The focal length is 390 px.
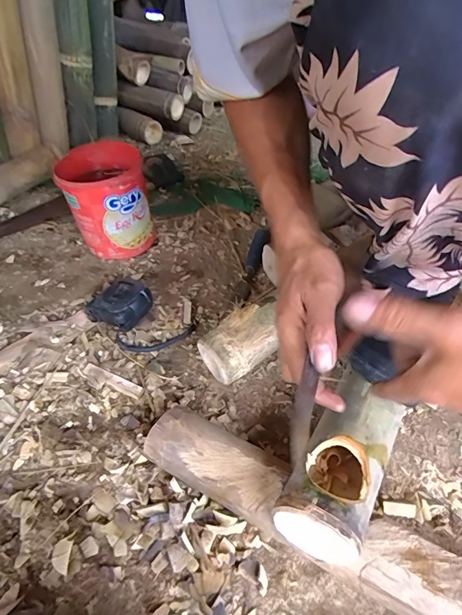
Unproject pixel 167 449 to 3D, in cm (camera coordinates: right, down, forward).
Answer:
(-6.8, 15.3, 41.3)

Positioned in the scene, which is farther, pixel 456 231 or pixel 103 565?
pixel 103 565

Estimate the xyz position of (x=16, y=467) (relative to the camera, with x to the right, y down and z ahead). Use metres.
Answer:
(-0.249, 0.186, 0.446)

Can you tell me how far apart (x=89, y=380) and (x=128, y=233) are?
0.895 ft

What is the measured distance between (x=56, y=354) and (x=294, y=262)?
0.39 meters

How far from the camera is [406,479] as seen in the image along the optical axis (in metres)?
0.43

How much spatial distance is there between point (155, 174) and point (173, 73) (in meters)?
0.36

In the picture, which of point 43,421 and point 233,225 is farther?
point 233,225

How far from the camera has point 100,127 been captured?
1002 millimetres

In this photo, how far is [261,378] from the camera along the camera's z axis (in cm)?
52.5

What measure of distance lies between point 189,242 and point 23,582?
0.55 m

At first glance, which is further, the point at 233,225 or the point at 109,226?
the point at 233,225

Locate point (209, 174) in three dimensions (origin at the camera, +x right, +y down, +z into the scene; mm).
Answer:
(-51, -313, 913)

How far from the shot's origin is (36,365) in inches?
20.95

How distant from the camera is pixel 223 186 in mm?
850

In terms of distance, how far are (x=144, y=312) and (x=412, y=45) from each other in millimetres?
486

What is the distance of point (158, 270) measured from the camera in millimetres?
692

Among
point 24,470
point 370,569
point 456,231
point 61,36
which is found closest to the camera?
point 456,231

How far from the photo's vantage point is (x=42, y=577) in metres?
0.37

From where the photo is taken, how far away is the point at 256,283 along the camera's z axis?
64.8 centimetres

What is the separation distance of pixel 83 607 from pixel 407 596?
11.43 inches

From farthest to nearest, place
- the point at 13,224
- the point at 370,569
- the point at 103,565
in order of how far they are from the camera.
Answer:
the point at 13,224, the point at 103,565, the point at 370,569

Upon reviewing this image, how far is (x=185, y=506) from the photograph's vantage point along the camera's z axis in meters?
0.40
